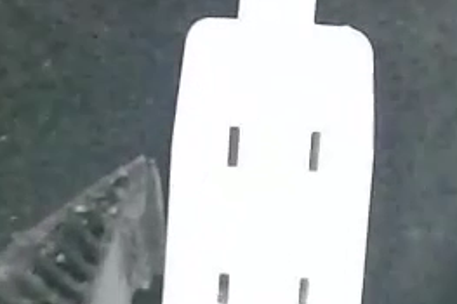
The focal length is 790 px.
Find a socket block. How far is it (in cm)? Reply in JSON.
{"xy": [268, 181], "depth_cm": 12.4}
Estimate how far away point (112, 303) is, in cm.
10.8
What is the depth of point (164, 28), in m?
0.13
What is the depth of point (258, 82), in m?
0.12
